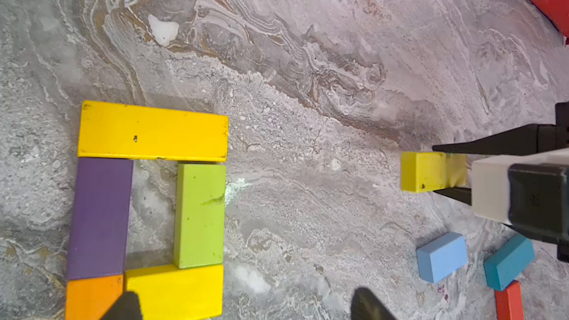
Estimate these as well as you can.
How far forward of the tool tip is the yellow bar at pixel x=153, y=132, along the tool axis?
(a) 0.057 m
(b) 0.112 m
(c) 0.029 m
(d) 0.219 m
(b) 0.112 m
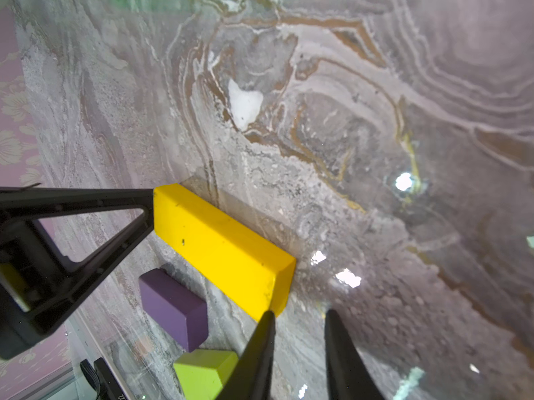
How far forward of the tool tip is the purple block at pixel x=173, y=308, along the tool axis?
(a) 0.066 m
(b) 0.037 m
(b) 0.037 m
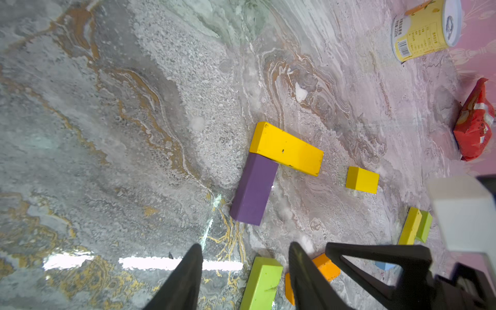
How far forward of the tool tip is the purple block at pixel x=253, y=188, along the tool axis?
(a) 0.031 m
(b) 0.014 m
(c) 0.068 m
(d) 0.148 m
(c) 0.068 m
